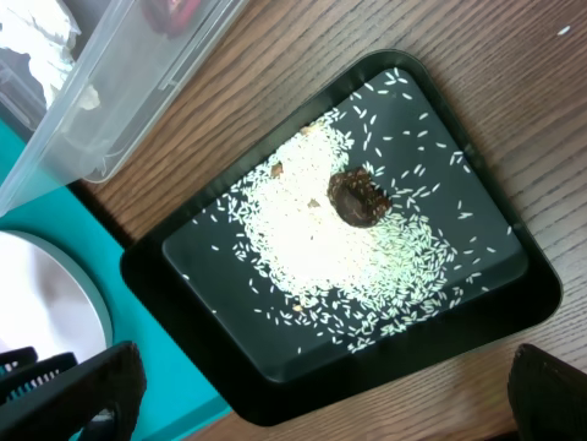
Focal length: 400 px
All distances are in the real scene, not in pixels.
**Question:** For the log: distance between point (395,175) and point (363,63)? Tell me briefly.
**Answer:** Point (395,175) and point (363,63) sit about 0.074 meters from each other.

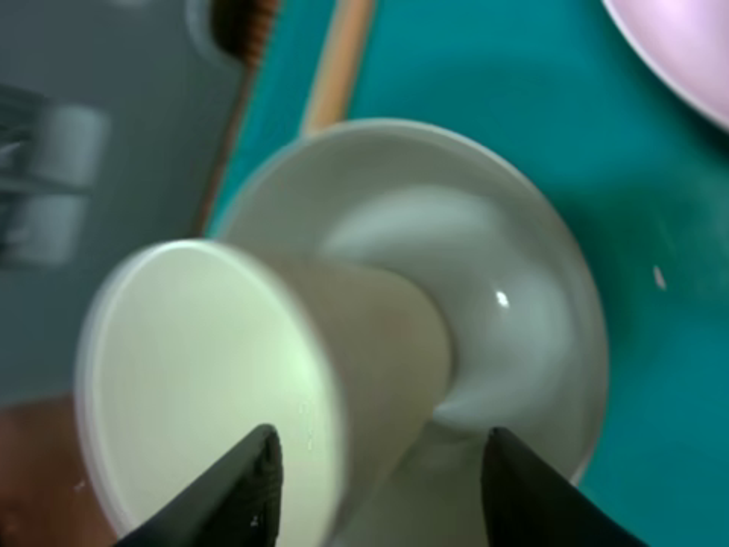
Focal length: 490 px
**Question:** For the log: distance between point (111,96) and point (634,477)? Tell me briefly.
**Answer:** Point (111,96) and point (634,477) sit about 0.213 meters from each other.

